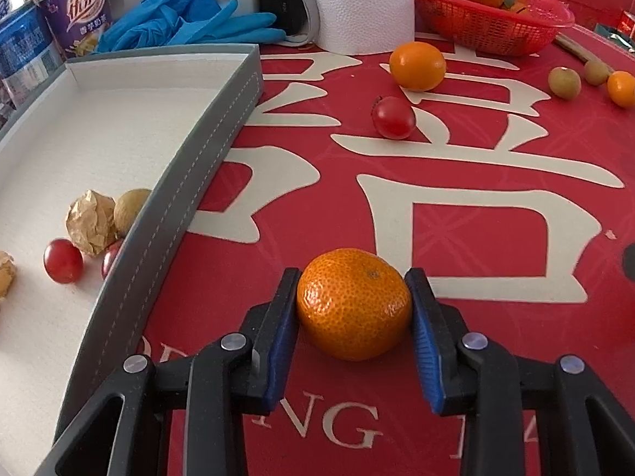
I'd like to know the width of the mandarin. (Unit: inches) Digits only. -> 1.3
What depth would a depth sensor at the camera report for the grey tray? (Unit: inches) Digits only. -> 6.2
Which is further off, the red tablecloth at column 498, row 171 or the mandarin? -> red tablecloth
